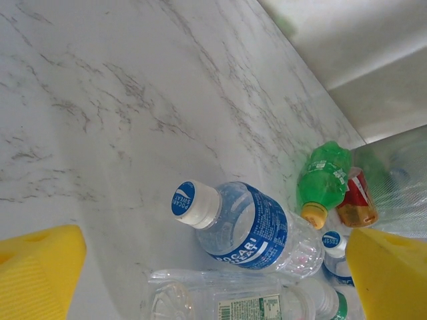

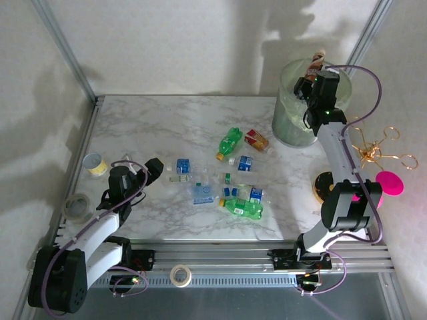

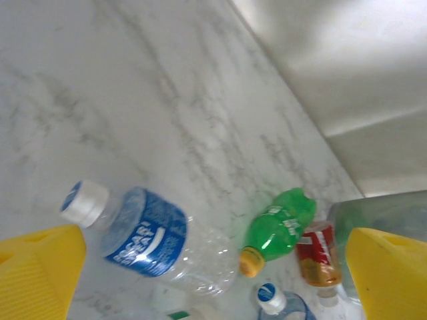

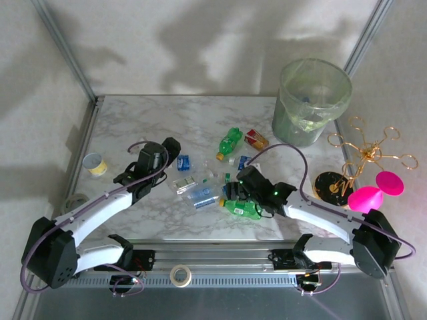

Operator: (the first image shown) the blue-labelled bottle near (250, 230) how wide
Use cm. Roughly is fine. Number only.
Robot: 6
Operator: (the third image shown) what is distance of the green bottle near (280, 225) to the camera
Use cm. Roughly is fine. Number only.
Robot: 33
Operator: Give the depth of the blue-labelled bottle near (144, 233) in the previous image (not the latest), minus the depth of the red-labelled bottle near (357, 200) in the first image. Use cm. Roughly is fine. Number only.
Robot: -24
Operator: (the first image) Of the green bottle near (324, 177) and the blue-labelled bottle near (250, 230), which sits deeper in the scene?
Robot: green bottle
